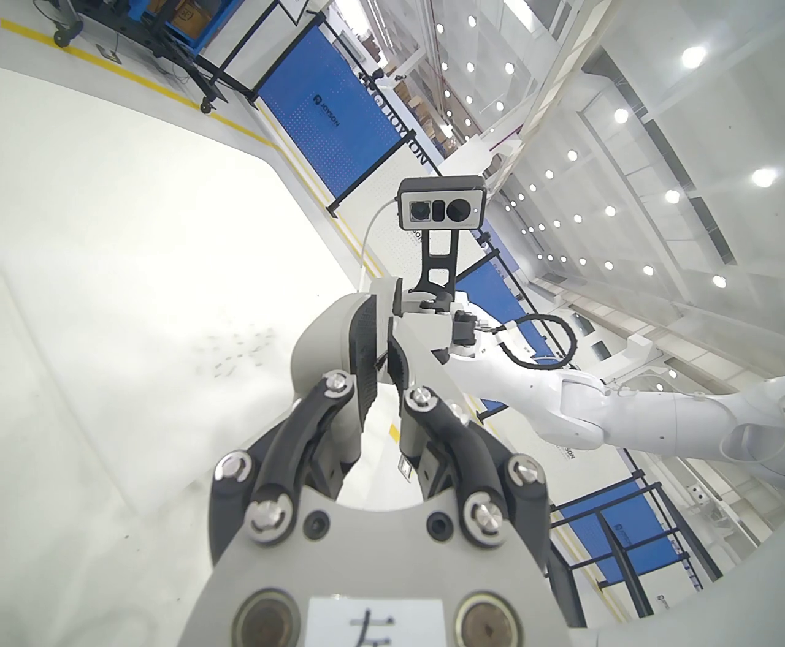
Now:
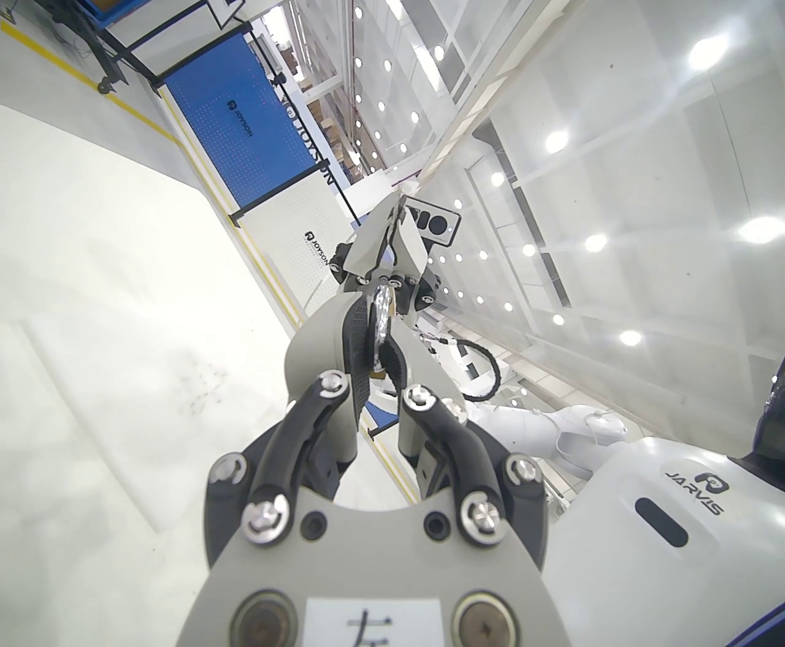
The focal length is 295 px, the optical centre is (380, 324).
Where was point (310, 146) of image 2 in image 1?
[396, 123]
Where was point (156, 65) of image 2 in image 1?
[249, 80]
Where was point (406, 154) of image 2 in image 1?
[503, 111]
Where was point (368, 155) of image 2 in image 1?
[460, 124]
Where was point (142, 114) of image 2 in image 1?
[242, 127]
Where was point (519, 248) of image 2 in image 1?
[659, 196]
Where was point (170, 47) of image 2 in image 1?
[257, 59]
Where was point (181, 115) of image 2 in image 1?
[276, 122]
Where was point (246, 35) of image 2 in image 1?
[325, 30]
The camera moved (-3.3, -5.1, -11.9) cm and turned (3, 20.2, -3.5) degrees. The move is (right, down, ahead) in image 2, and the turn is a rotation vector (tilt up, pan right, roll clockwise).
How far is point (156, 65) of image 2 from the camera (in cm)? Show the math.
In image 1: (249, 80)
Lens distortion: too large to triangulate
Estimated depth ≈ 244.9 cm
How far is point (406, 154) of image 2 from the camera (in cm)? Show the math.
In image 1: (503, 111)
Lens distortion: too large to triangulate
Estimated depth ≈ 891.2 cm
